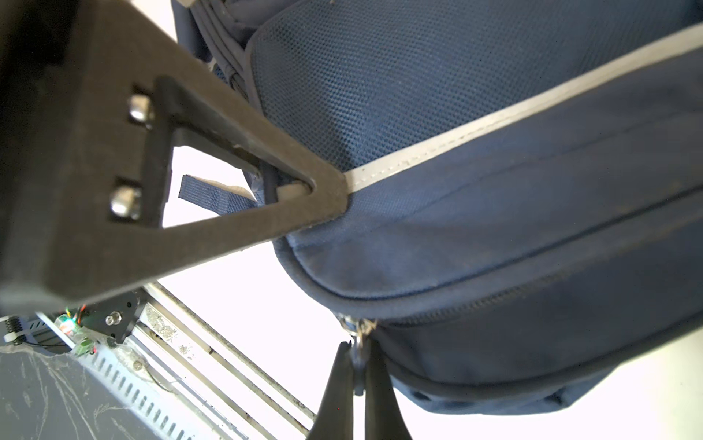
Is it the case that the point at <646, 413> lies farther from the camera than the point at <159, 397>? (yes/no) no
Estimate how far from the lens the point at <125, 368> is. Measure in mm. 275 millimeters
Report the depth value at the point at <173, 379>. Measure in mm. 268 millimeters
